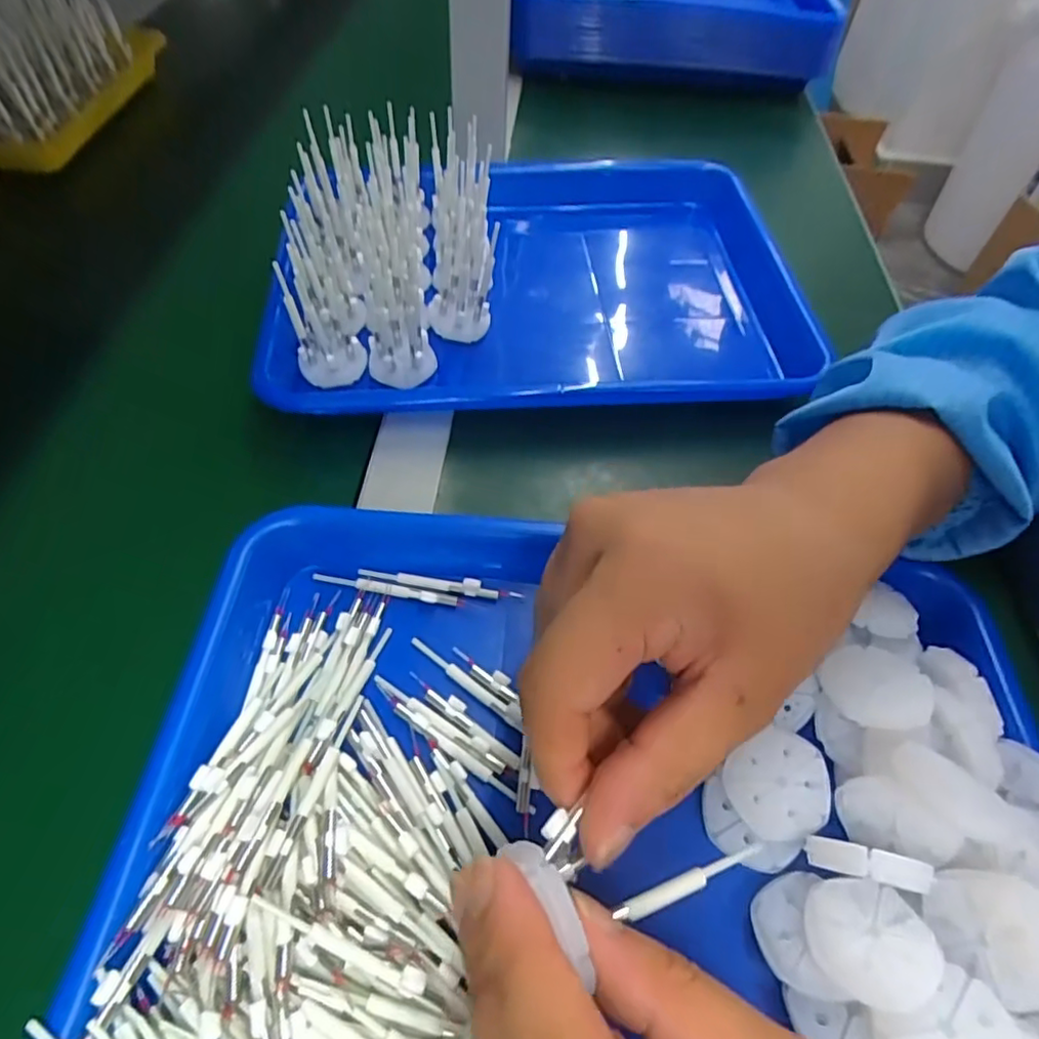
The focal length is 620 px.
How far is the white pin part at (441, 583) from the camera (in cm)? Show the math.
Edges: (358, 571), (525, 595)
Actual size: about 7.9 cm
Apparent size = sqrt((525 - 358)^2 + (595 - 571)^2) = 169 px
Depth = focal length * actual size / apparent size = 620 * 7.9 / 169 = 29.0 cm
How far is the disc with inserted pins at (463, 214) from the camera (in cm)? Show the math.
Edges: (474, 119), (469, 343)
Actual size: about 14.2 cm
Apparent size = sqrt((474 - 469)^2 + (343 - 119)^2) = 224 px
Depth = focal length * actual size / apparent size = 620 * 14.2 / 224 = 39.3 cm
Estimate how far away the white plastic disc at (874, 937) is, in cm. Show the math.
Edges: (816, 883), (925, 1005)
Actual size: about 5.2 cm
Apparent size = sqrt((925 - 816)^2 + (1005 - 883)^2) = 164 px
Depth = focal length * actual size / apparent size = 620 * 5.2 / 164 = 19.7 cm
